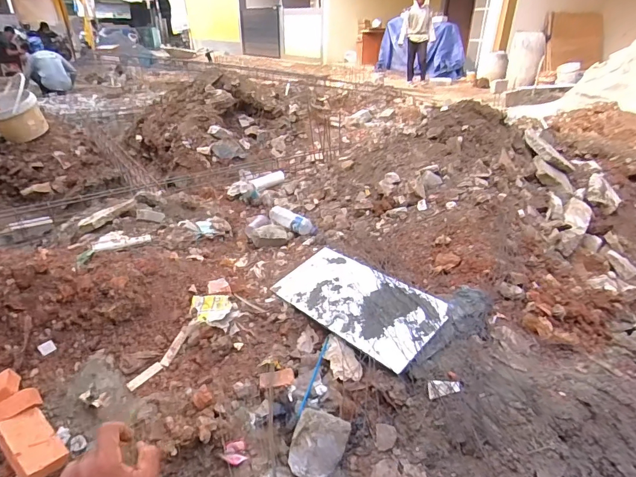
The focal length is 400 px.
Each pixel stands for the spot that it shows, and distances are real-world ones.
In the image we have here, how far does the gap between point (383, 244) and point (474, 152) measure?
912mm

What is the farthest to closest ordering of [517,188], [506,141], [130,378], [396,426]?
[506,141]
[517,188]
[130,378]
[396,426]

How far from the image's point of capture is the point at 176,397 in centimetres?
92.6

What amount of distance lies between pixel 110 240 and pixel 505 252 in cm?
143.1

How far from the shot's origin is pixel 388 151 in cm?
201.2

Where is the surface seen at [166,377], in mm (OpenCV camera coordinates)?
(-378, 346, 986)

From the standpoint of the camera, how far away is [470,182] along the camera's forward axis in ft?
5.529

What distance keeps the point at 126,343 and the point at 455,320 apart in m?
0.859

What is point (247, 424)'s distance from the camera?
3.021 feet

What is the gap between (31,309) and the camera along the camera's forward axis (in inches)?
41.11

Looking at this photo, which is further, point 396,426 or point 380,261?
point 380,261

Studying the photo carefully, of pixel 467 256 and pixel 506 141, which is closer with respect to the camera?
pixel 467 256

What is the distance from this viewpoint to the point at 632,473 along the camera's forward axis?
0.816 meters

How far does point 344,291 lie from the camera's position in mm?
1160

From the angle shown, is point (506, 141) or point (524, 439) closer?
point (524, 439)

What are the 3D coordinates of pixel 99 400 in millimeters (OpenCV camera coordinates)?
(-519, 385, 937)

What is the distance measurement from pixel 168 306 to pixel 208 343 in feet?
0.625

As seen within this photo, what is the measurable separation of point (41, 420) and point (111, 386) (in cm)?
15.0

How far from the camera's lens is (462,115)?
213.2 centimetres

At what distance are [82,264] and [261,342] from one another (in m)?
0.633

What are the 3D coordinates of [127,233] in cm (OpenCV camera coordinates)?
(-77.7, -1.8, 161.6)

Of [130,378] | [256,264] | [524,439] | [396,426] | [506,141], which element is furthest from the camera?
[506,141]

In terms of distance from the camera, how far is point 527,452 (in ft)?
2.526
